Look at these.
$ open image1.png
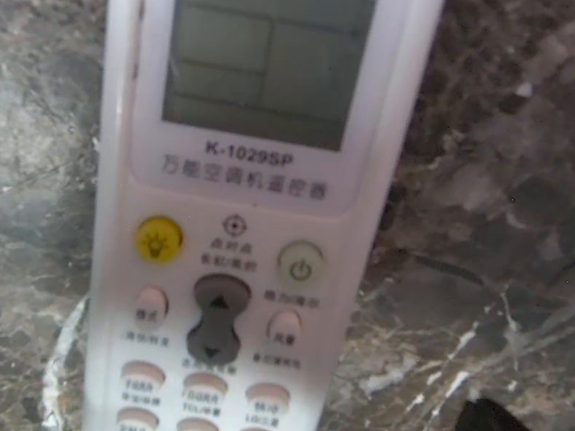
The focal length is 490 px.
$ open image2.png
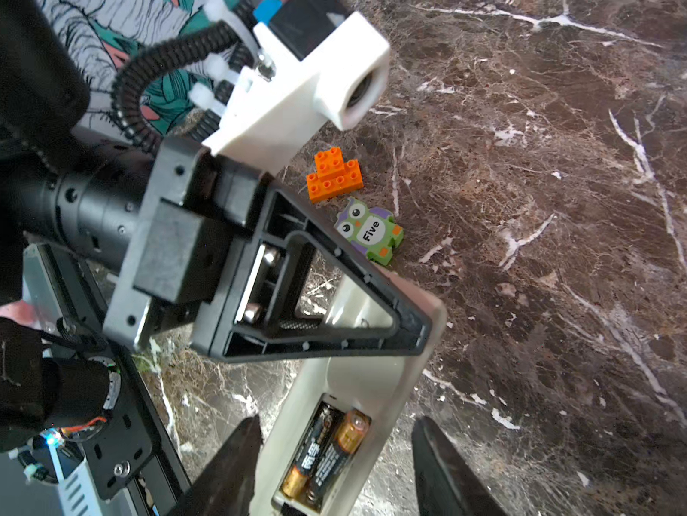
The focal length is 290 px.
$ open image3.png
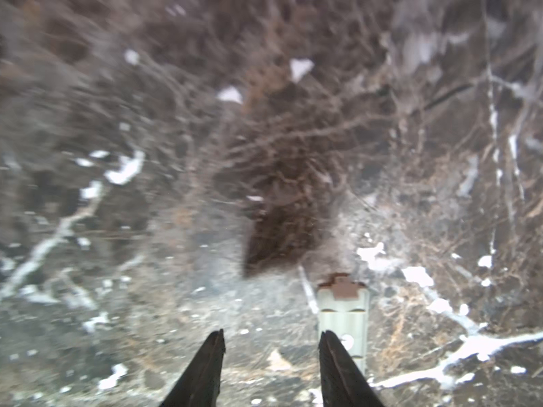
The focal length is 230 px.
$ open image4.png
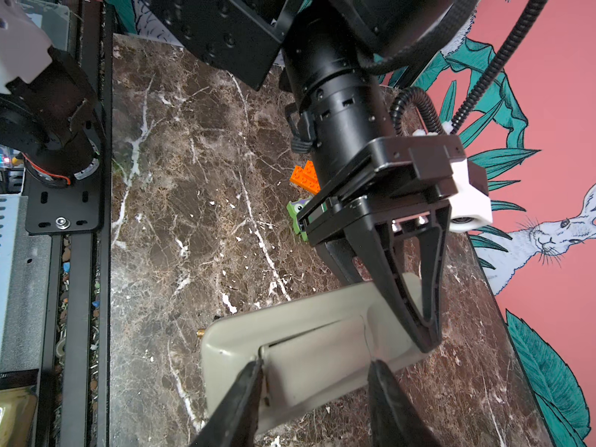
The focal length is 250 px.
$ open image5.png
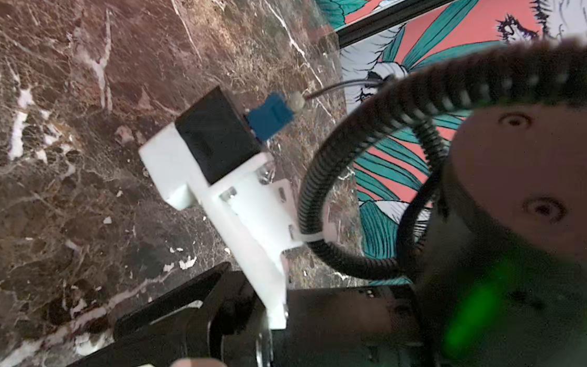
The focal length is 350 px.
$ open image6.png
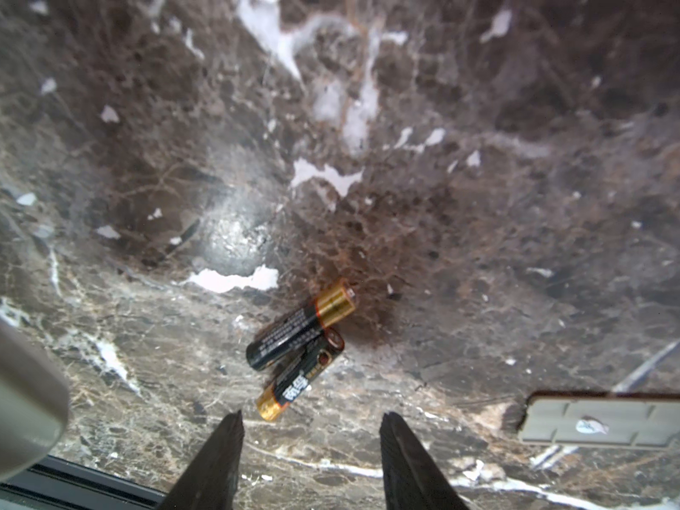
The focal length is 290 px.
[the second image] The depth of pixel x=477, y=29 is 38.0 cm.
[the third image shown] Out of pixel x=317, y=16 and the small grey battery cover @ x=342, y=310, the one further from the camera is the small grey battery cover @ x=342, y=310.
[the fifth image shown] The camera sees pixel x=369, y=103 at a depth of 9.8 cm.
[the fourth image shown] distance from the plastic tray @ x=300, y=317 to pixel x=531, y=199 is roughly 64.2 cm
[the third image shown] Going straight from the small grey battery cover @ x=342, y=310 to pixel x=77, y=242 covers 14.2 cm.
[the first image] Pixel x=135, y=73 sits 7.5 cm from the camera.
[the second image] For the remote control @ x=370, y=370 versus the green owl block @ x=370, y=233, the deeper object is the green owl block.
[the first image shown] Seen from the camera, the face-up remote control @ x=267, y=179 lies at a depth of 8.6 cm.
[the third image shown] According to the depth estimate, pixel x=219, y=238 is 11.0 cm from the camera.
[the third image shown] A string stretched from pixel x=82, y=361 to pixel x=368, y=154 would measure 20.8 cm.
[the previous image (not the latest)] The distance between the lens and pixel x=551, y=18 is 78.3 cm.
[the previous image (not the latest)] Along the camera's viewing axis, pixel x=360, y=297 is 15.4 cm out.
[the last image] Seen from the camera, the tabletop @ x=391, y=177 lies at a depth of 8.2 cm.
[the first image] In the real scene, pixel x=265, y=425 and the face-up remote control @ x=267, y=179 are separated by 5.2 cm, point to point.
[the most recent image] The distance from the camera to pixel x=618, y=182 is 8.5 cm.
